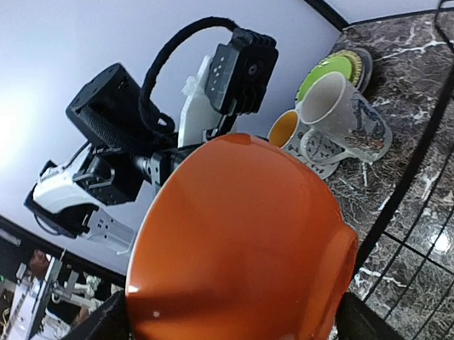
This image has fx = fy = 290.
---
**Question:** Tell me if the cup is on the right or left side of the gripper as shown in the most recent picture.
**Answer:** Right.

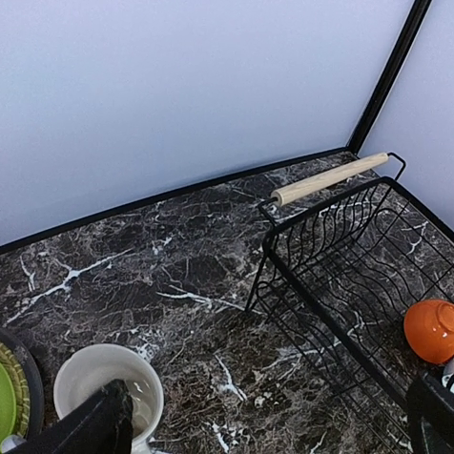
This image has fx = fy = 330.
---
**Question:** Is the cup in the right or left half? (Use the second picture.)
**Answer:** Left.

